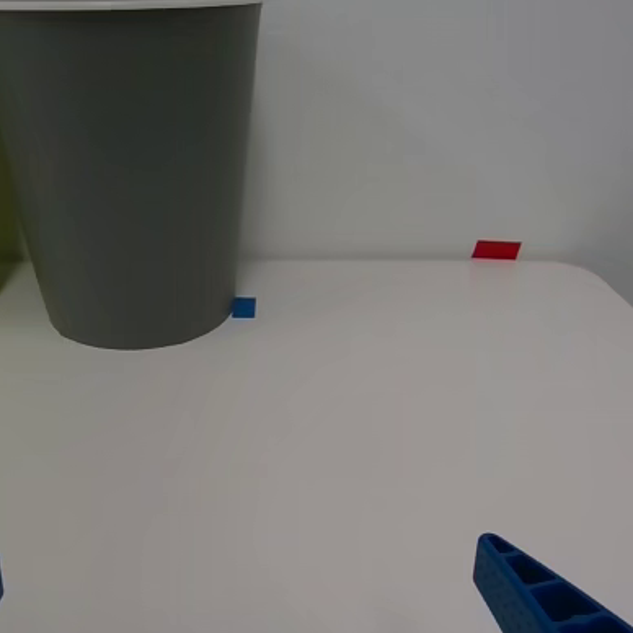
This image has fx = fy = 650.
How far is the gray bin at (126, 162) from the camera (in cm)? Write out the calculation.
Real size ~ 23.1 cm
Edge pixels: (106, 2), (106, 348)
Size in pixels = 348 - 2 = 346 px
Distance = focal length * real size / size in pixels = 650 * 23.1 / 346 = 43.4 cm
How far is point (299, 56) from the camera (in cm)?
53.2
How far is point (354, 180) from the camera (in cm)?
58.8
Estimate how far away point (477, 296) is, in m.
0.56
